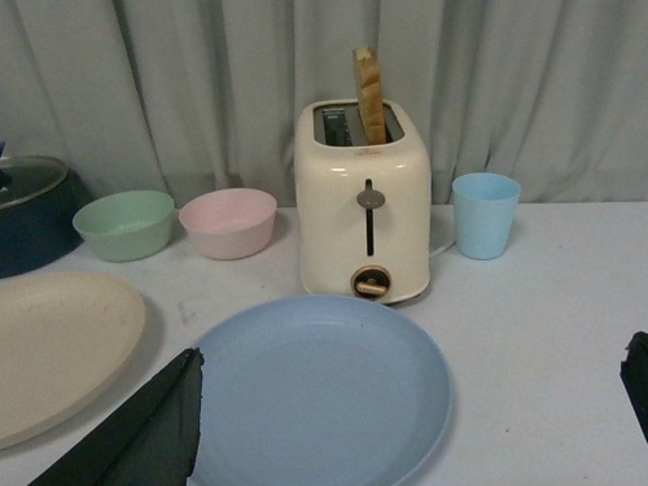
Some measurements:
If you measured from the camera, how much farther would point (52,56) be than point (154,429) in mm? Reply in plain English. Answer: About 523 millimetres.
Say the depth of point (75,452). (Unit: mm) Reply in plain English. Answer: The camera is 74 millimetres from point (75,452).
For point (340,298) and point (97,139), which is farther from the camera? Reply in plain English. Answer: I think point (97,139).
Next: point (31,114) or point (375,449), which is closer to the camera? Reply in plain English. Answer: Point (375,449), it seems.
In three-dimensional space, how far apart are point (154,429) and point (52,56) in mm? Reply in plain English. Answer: I'd say 645 millimetres.
